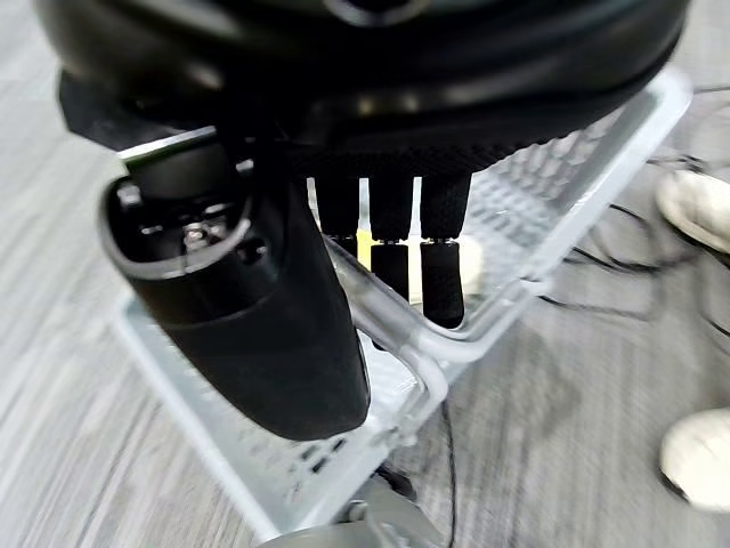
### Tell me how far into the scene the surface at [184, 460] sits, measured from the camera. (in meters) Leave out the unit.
0.60

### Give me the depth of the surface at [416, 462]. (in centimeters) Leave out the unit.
55

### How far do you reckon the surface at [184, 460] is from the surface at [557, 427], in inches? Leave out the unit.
25

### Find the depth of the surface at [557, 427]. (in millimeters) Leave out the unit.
540

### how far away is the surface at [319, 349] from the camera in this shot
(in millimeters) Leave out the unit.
67

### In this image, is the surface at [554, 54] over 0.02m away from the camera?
Yes.

